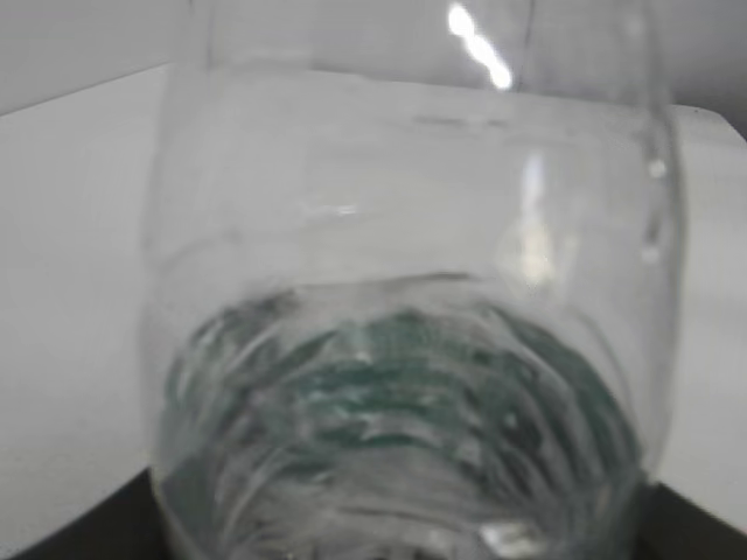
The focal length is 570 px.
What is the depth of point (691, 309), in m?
0.279
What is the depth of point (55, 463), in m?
0.174
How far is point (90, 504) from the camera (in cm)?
16.3
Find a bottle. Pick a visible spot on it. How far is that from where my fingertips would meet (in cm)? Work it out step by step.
Where the fingertips would meet: pixel (386, 430), depth: about 12.0 cm
Bottle: pixel (413, 222), depth: about 35.8 cm
Ahead = object depth - fingertip depth = 35.8 - 12.0 = 23.8 cm
Right of the fingertips: about 2.2 cm
Down from the fingertips: about -6.0 cm
Distance = sqrt(ahead^2 + right^2 + down^2) = sqrt(23.8^2 + 2.2^2 + (-6.0)^2) = 24.6 cm
